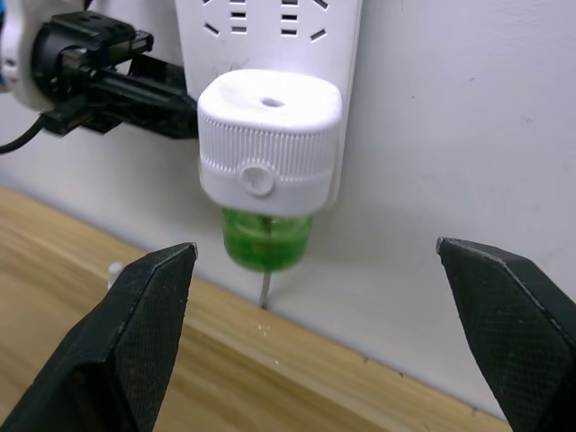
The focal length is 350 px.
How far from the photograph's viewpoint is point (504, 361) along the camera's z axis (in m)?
0.072

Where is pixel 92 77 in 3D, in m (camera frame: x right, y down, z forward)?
(-0.101, -0.071, 0.179)

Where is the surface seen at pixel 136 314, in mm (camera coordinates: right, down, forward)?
(-28, 18, 65)

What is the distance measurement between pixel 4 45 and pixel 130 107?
0.064 metres

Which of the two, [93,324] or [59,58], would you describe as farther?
[59,58]

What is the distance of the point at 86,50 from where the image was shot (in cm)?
17.5

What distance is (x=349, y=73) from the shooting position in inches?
6.57

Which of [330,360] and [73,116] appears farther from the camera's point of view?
[330,360]

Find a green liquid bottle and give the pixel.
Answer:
[265, 240]

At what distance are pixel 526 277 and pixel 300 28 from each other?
0.134 m

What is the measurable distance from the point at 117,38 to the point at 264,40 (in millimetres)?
88

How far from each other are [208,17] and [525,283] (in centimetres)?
16.4

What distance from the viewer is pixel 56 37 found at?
177 mm

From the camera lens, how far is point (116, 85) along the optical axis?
181 millimetres

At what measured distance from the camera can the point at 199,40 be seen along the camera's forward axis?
0.562ft

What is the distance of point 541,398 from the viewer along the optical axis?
2.48 inches

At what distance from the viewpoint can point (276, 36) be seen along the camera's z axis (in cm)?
15.7

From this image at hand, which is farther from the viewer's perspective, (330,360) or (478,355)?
(330,360)
